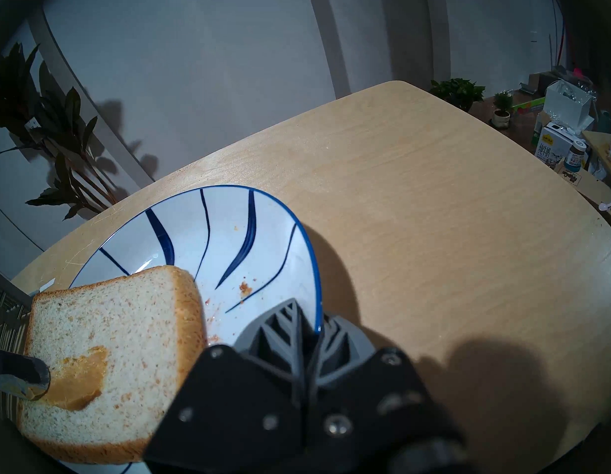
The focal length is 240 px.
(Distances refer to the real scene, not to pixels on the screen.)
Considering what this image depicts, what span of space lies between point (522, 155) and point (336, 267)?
167 mm

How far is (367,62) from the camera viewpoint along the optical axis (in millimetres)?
1396

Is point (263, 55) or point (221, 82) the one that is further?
point (221, 82)

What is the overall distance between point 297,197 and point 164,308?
125mm

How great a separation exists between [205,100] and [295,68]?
55.8cm

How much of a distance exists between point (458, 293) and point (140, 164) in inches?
72.92

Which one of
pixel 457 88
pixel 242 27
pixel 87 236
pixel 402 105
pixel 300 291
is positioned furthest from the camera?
pixel 457 88

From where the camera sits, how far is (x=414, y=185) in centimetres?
17.0

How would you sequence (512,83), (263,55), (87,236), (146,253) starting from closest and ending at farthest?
1. (146,253)
2. (87,236)
3. (263,55)
4. (512,83)

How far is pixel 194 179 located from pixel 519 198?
301 mm

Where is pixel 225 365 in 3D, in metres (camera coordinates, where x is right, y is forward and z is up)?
(-0.023, 0.067, -0.037)

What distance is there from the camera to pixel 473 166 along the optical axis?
0.540 ft

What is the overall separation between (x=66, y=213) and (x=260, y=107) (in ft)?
5.278

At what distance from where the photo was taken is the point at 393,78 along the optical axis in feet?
4.928

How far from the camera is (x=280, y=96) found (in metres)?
1.266

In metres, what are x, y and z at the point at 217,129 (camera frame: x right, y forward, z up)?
(-0.555, 1.467, 0.674)

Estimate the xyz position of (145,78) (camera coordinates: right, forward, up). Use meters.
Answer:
(-0.881, 1.149, 0.874)

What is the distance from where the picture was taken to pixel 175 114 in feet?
4.381

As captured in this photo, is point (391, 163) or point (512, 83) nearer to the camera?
point (391, 163)

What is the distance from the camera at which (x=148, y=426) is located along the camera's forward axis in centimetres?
8.8

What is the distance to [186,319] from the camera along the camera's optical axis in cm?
13.7

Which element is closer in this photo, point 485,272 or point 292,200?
point 485,272

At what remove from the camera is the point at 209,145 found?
152.4 cm
